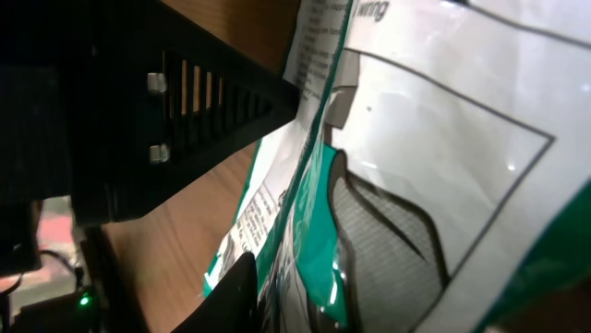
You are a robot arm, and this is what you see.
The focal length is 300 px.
distance from camera to the spot at pixel (162, 289)? Round it. Say it as you would aloud.

Twenty-six centimetres

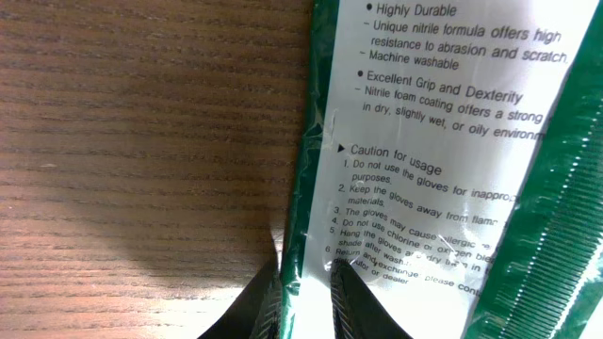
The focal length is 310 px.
distance from camera to the spot at pixel (8, 93)? Round it. Say it as you would aloud.

Seven centimetres

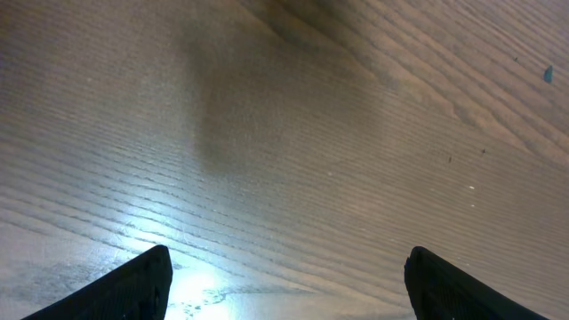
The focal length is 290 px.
distance from camera to the spot at pixel (309, 106)? Round it. Say it as you would aloud.

Twenty-two centimetres

